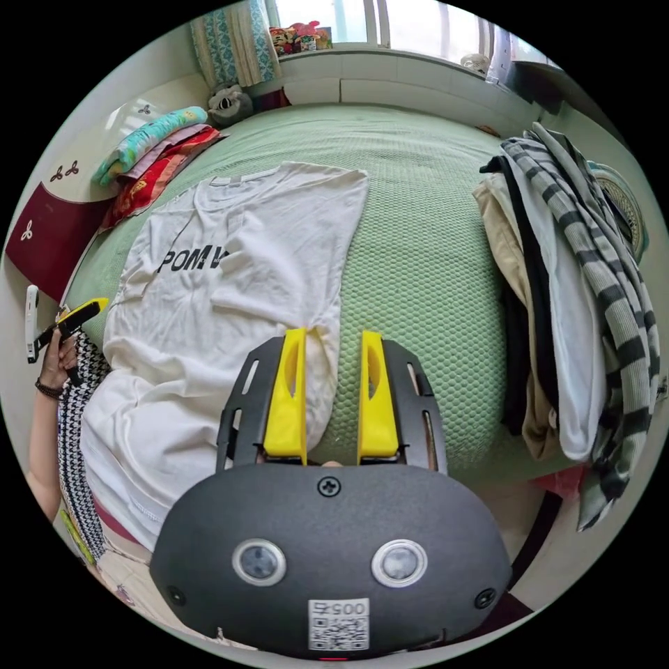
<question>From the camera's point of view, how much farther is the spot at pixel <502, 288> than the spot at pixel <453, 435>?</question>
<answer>About 3.0cm</answer>
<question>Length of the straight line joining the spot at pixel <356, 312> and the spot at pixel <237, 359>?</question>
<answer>About 13.5cm</answer>
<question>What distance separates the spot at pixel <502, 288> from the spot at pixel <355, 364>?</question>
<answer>About 20.4cm</answer>
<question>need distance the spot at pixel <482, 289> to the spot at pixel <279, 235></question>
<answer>About 27.2cm</answer>
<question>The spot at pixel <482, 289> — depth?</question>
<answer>About 18.9cm</answer>
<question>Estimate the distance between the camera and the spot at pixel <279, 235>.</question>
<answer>About 24.3cm</answer>
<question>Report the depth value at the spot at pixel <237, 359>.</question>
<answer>About 19.1cm</answer>
